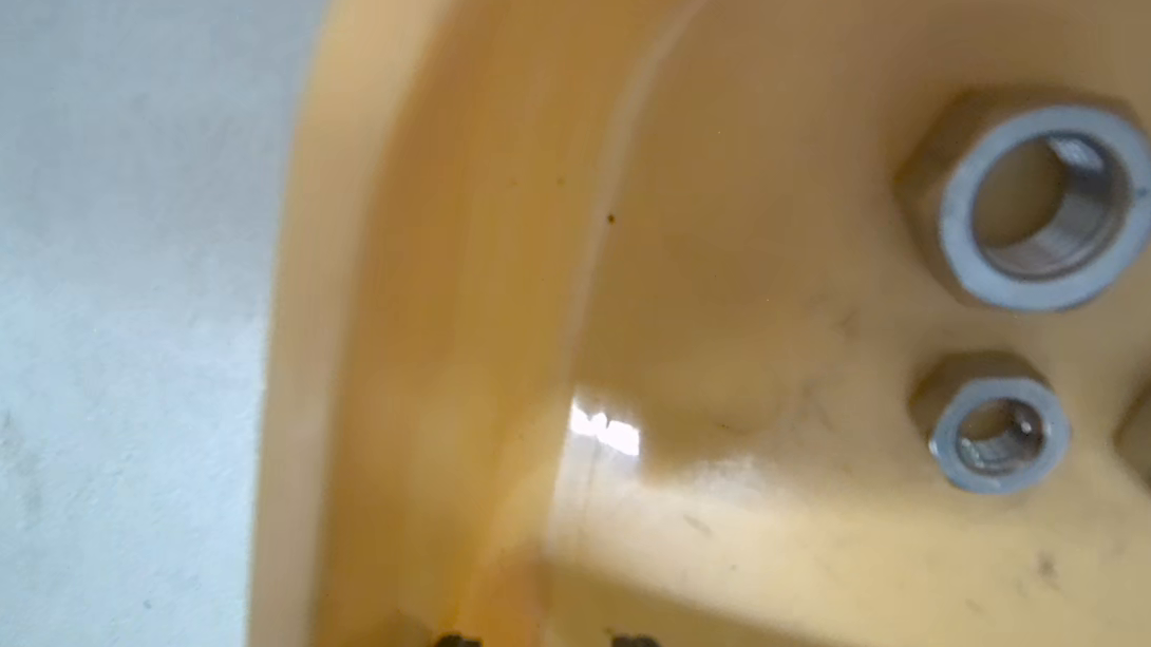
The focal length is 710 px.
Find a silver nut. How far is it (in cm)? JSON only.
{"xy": [1038, 270], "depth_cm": 9.0}
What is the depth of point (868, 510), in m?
0.108
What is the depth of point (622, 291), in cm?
10.4
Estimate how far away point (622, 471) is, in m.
0.111
